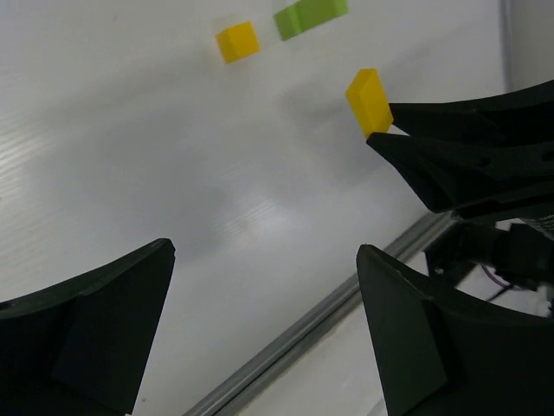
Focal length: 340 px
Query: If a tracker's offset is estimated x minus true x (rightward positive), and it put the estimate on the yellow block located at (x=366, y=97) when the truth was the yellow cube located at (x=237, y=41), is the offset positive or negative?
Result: Positive.
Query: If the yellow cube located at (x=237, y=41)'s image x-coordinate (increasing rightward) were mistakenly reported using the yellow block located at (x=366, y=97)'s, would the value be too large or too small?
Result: Too large.
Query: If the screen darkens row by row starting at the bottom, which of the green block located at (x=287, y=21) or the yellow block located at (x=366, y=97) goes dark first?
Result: The yellow block.
